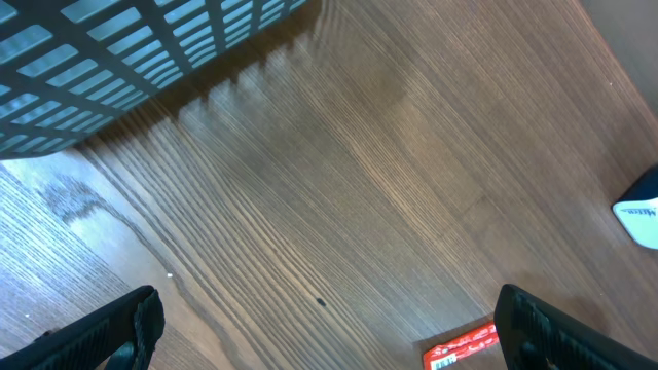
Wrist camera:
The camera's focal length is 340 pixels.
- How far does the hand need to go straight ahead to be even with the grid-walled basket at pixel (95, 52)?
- Approximately 0.122 m
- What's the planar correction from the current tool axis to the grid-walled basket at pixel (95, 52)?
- Left 0.127 m, then up 0.058 m
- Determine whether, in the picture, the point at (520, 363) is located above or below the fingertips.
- Below
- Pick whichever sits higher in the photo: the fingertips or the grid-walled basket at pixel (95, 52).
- The grid-walled basket at pixel (95, 52)
